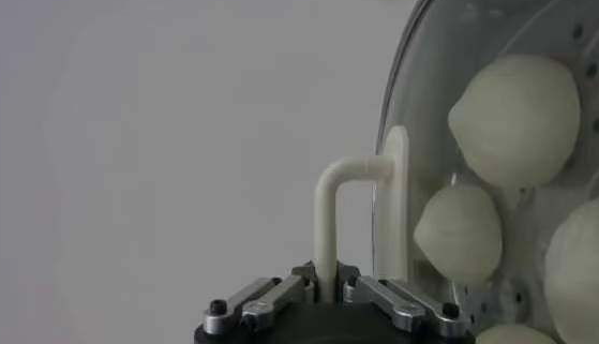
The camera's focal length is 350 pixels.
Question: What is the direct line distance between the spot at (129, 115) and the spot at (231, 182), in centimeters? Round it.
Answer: 18 cm

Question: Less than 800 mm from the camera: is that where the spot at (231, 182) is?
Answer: yes

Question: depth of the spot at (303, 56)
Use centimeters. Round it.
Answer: 53 cm

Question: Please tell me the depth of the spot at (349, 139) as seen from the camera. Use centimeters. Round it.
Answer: 54 cm

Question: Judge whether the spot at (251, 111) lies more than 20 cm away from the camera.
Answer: yes

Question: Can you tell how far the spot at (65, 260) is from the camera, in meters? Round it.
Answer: 0.55 m

